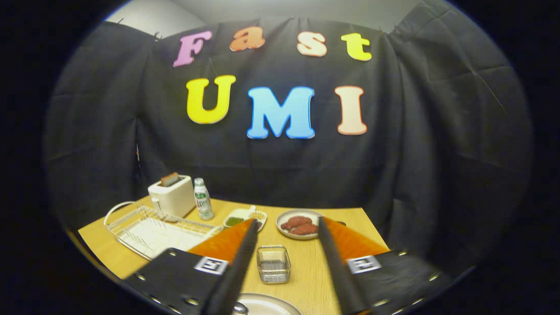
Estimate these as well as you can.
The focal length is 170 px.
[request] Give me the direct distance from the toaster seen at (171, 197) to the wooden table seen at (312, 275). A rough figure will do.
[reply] ~57 centimetres
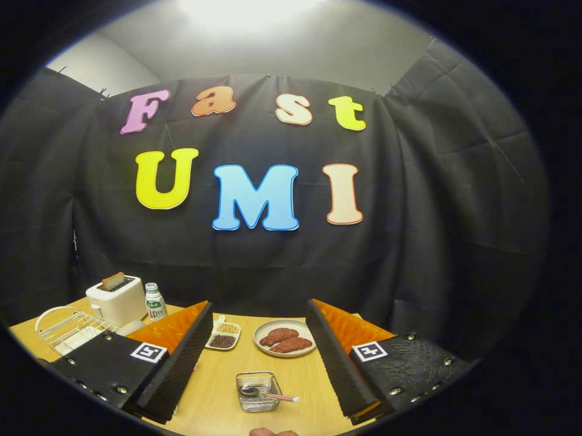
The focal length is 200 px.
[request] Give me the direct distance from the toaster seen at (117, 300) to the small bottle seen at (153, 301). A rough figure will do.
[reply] ~12 centimetres
